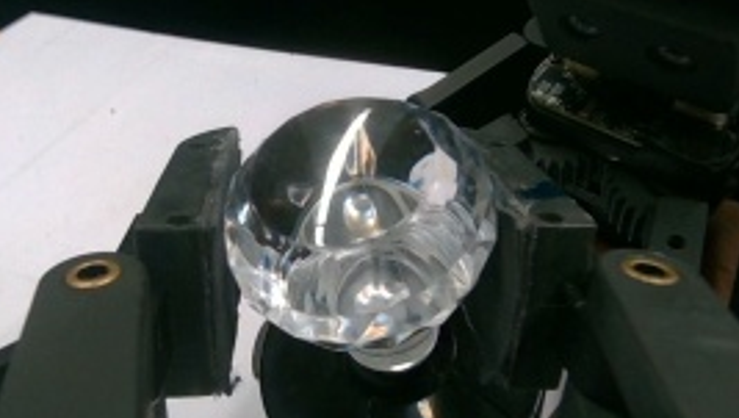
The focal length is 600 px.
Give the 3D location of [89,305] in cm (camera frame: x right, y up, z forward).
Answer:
(-3.4, -1.2, 6.9)

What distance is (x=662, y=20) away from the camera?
4.46 inches

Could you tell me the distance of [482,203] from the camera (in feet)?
0.31

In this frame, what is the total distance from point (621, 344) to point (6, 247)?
0.30m

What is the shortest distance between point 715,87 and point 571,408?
0.08m

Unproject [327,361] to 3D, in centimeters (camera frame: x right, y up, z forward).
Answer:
(-0.9, -3.1, 12.2)

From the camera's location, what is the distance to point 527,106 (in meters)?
0.16

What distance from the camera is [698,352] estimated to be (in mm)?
66

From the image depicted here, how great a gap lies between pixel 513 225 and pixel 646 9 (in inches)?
2.17

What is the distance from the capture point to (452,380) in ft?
0.39

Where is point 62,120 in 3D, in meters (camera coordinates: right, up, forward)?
(-0.207, 0.060, 0.386)

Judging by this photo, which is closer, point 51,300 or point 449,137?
point 51,300

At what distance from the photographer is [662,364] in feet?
0.21

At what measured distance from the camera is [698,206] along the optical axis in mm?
135

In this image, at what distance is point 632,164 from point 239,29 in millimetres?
795

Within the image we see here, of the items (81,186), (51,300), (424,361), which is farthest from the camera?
(81,186)

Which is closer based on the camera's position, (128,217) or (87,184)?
(128,217)

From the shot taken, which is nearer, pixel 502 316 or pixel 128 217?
pixel 502 316

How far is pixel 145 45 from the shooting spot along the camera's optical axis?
1.563 feet

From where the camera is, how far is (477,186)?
0.10 m

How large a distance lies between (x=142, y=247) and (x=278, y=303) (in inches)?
0.95

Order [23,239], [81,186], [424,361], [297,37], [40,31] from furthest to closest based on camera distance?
1. [297,37]
2. [40,31]
3. [81,186]
4. [23,239]
5. [424,361]
